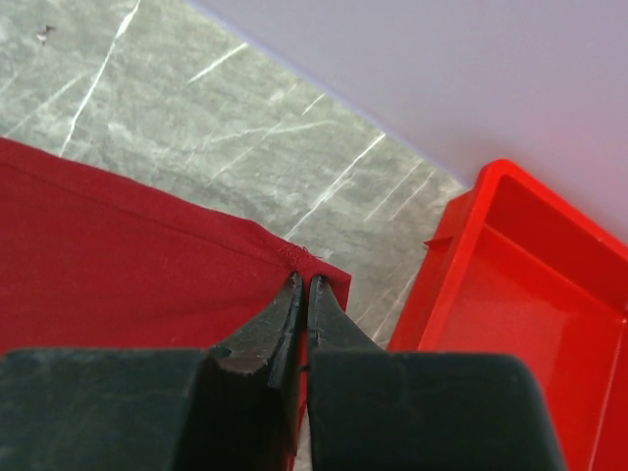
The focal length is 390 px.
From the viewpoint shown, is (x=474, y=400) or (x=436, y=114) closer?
(x=474, y=400)

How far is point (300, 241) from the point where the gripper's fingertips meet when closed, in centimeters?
18.1

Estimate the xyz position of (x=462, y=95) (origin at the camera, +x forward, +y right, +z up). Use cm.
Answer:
(29.6, 10.8, 10.6)

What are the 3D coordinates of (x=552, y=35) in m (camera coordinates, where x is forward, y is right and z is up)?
(0.226, 0.137, 0.117)

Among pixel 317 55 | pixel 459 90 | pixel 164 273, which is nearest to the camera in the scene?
pixel 164 273

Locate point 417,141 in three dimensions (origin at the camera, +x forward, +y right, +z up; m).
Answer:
(0.370, 0.092, 0.088)

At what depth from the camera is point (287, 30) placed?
31.5 cm

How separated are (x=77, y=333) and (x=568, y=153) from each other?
35.8cm

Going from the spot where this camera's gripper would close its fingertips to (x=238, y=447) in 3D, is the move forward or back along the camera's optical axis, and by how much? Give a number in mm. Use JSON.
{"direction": "back", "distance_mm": 100}

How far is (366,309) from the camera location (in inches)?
13.36

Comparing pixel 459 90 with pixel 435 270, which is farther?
pixel 435 270

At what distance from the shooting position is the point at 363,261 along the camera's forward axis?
13.59 inches

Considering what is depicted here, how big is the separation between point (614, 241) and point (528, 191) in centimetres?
10.0

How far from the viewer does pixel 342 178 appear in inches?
13.81

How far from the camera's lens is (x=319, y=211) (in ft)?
1.112

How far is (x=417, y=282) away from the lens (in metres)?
0.351

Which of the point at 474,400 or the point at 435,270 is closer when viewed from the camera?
the point at 474,400

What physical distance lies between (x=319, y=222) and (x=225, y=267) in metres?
0.124

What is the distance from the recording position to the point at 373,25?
27.5 centimetres

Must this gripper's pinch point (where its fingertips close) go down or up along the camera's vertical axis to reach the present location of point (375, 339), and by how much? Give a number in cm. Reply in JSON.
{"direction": "down", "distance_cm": 7.4}

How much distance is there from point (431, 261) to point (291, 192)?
0.137 meters

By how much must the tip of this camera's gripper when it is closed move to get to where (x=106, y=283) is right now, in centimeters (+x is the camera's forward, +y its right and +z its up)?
(6.4, -11.4, -0.9)

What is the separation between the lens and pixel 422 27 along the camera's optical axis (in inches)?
10.20

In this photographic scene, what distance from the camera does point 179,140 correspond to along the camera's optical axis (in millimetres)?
310

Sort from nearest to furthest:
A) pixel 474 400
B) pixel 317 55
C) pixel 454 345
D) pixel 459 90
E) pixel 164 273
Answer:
pixel 474 400 → pixel 164 273 → pixel 459 90 → pixel 317 55 → pixel 454 345

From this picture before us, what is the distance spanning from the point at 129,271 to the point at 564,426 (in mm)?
429

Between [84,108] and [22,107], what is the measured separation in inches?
1.59
